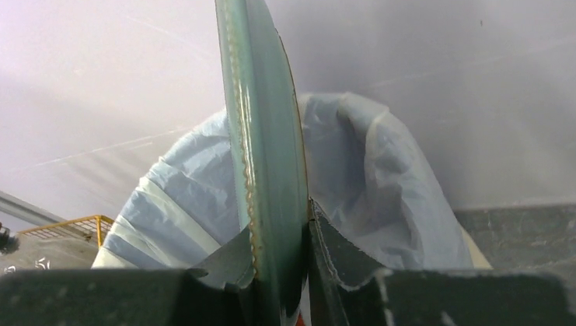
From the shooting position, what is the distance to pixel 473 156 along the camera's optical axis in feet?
1.119

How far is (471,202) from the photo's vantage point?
41.3 centimetres

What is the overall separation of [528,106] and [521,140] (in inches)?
1.80

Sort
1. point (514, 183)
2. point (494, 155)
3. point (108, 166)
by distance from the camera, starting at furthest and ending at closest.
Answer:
point (108, 166) > point (514, 183) > point (494, 155)

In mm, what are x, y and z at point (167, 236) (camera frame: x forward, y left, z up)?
(297, 106, -65)

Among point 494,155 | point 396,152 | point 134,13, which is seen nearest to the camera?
point 396,152

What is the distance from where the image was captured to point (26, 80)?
1.209 ft

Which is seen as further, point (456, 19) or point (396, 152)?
point (456, 19)

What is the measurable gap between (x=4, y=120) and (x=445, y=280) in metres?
0.574

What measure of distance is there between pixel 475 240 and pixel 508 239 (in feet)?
0.115

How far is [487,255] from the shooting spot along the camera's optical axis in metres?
0.383

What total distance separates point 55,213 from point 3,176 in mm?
164

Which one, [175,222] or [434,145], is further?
[434,145]

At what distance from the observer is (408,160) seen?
179 millimetres

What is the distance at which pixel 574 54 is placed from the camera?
23.0 cm

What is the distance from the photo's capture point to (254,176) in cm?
8.2

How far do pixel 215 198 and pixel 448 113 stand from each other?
0.227m

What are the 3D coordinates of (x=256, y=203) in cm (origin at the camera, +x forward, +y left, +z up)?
(8.1, 0.8, -1.0)

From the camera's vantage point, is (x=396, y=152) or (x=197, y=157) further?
(x=197, y=157)

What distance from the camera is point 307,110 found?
243mm

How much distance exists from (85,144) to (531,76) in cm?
51.0

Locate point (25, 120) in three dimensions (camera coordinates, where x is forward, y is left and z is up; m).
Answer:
(0.439, 0.341, 0.055)

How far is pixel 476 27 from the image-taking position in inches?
8.92
